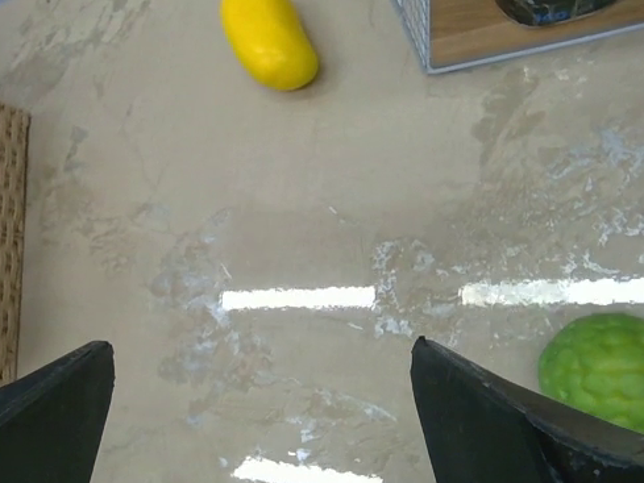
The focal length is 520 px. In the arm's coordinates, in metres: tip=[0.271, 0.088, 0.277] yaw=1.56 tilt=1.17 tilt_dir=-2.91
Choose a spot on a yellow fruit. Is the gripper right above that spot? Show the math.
Yellow fruit: at (261, 23)
Going straight down, the gripper lands at: (446, 376)
Error right in the picture: about -0.114 m
Error up in the picture: about 0.294 m
Picture right, in the arm's axes = (cos(yaw), sin(yaw)) = (cos(1.56), sin(1.56)) = (0.011, 1.000)
Picture up, in the arm's axes = (-sin(yaw), cos(yaw)) = (-1.000, 0.011)
Move = error right * picture right + error up * picture up = -0.114 * (0.011, 1.000) + 0.294 * (-1.000, 0.011) = (-0.295, -0.111) m
New position = tip + move = (0.271, 0.088) + (-0.295, -0.111) = (-0.024, -0.023) m
Distance to move = sqrt((-0.295)^2 + (-0.111)^2) = 0.315 m
Lined up (within 0.02 m)? 0.315 >= 0.02, so no
